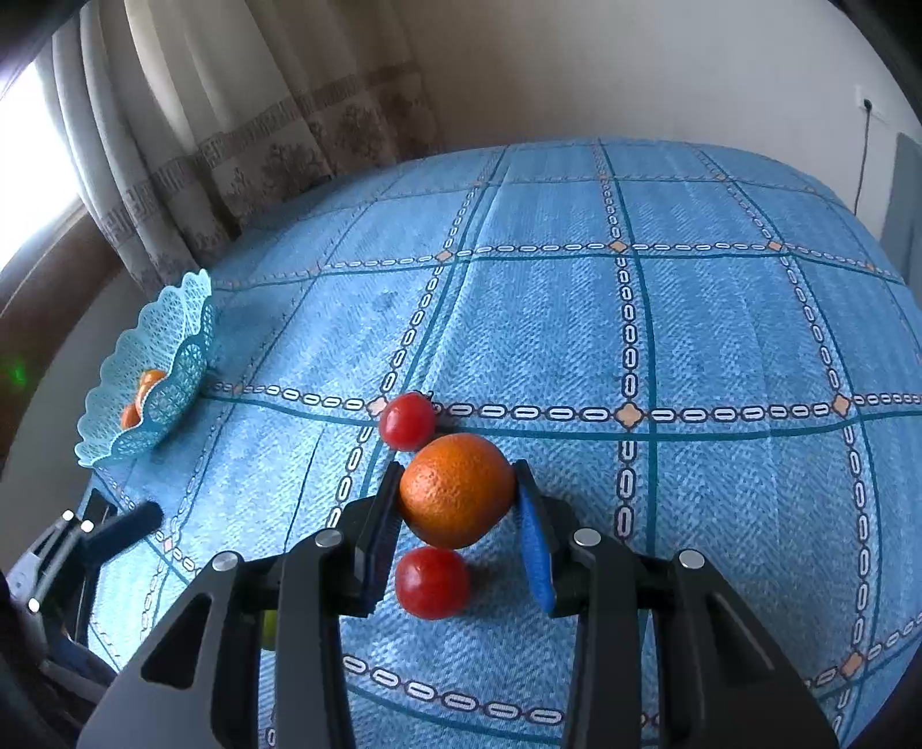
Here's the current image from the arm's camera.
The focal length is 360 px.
Input: With pixel rows counted downward from the top edge, which has the larger row number, the blue quilted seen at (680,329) or the orange fruit seen at (459,482)?
Output: The orange fruit.
Input: Starting above the blue quilted, does the gripper need to move left in the image to reach the orange fruit seen at (459,482)?
Output: Yes.
Input: If the blue quilted and the red fruit seen at (433,581) swapped places, would the blue quilted end up farther right in the picture?
Output: No.
Input: Assuming x increases rightward, does the light-blue lattice basket seen at (171,339) have a smaller x-coordinate than the image's centre pixel?
Output: Yes.
Input: If a banner gradually covered the image from the bottom up, which of the blue quilted or the red fruit seen at (433,581) would be hidden first?
Output: The red fruit.
